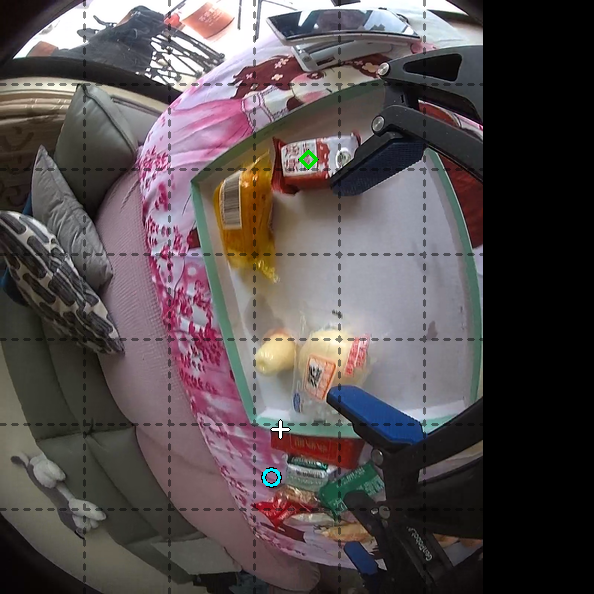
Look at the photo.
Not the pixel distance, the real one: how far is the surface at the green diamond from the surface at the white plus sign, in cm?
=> 25.9
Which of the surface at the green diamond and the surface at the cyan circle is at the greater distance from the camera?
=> surface at the cyan circle
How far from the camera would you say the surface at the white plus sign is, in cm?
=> 21.1
